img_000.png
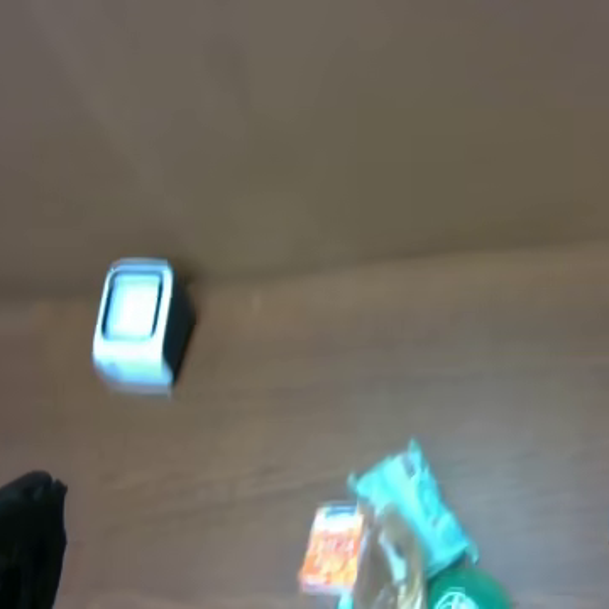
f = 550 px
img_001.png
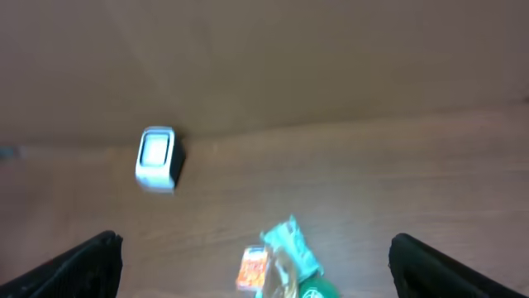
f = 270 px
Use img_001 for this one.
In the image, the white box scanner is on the left.
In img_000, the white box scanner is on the left.
